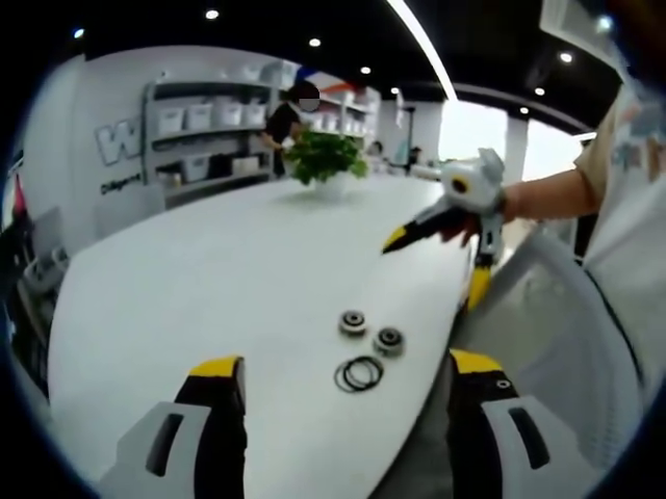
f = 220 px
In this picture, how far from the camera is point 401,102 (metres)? About 1.75 metres.
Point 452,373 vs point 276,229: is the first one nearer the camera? Yep.
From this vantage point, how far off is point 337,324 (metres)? About 0.31 metres.
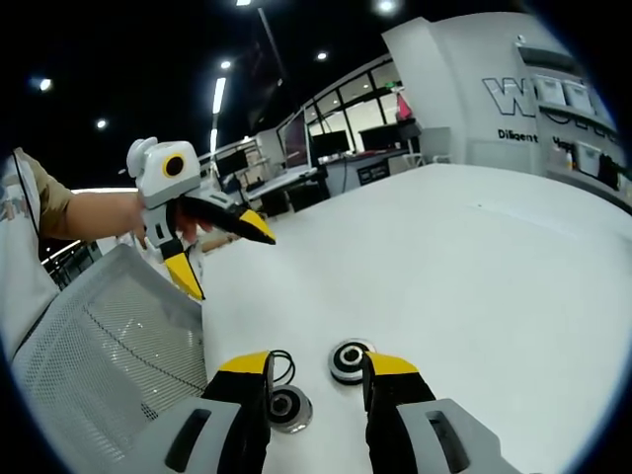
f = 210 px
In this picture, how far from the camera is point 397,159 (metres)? About 1.96 metres.
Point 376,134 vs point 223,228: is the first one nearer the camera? Nope.
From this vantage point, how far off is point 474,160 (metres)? About 0.83 metres.
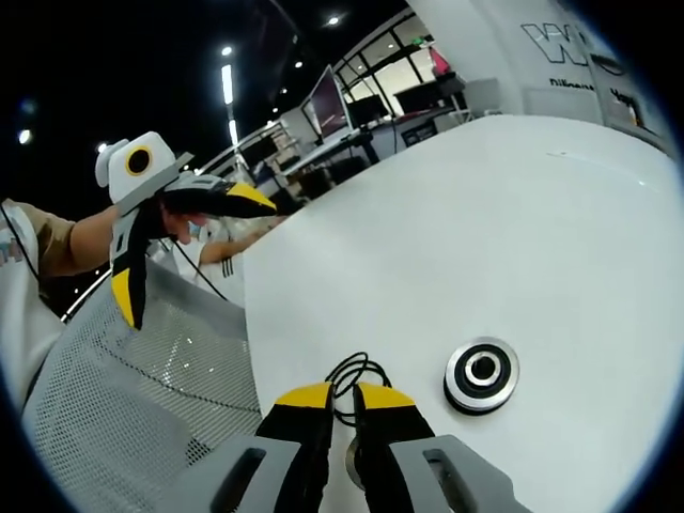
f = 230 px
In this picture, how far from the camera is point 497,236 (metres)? About 0.18 metres.
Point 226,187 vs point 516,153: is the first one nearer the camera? Yep.
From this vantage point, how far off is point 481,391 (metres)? About 0.09 metres.
